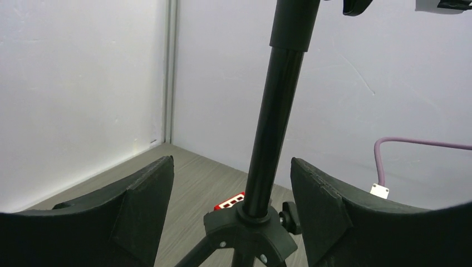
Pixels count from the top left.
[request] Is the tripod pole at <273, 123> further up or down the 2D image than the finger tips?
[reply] Up
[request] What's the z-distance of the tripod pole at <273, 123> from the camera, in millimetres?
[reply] Roughly 146mm
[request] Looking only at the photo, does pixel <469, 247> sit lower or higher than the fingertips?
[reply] Lower
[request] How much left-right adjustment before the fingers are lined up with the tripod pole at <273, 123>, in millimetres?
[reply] 25mm right
